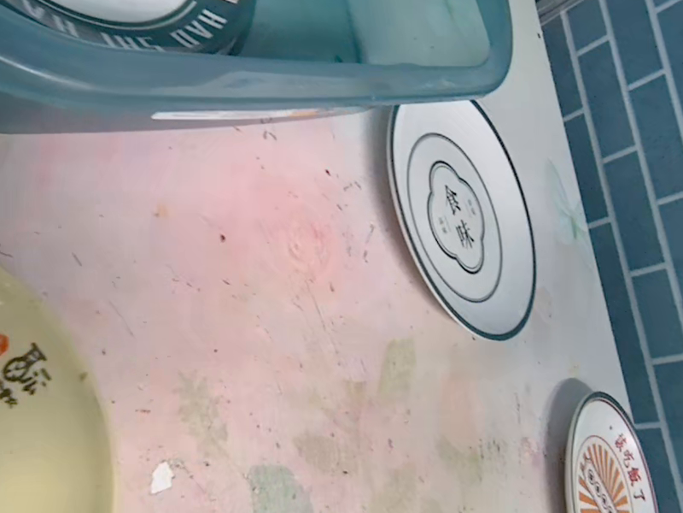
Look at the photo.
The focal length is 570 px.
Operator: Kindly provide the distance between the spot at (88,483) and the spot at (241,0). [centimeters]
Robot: Just about 21.0 centimeters.
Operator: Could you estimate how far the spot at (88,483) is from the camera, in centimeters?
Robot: Maybe 18.1 centimeters.
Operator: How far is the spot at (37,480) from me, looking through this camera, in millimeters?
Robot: Somewhere near 176 millimeters.
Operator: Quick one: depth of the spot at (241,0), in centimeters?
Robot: I'd estimate 27.6 centimeters.
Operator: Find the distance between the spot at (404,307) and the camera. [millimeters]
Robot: 366 millimeters, roughly.
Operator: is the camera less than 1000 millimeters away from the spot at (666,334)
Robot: yes
